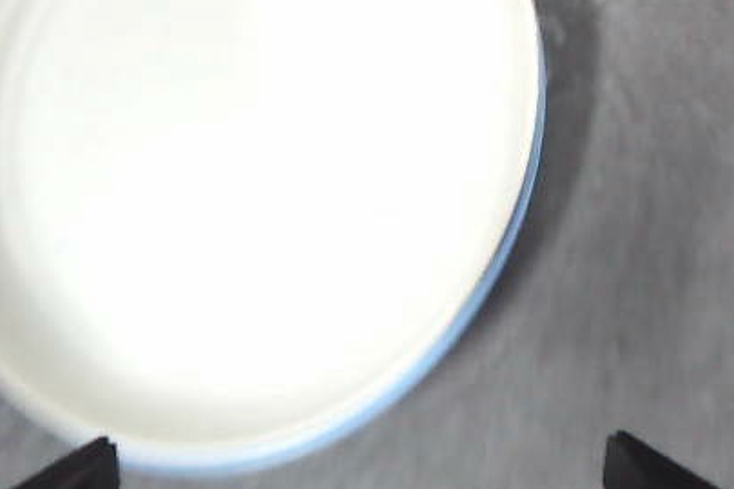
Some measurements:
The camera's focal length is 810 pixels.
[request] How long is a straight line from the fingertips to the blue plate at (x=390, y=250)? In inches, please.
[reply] Around 4.9 inches
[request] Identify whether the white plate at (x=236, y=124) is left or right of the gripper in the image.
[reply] Left
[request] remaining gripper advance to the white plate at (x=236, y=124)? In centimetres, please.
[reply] Around 16.2 centimetres
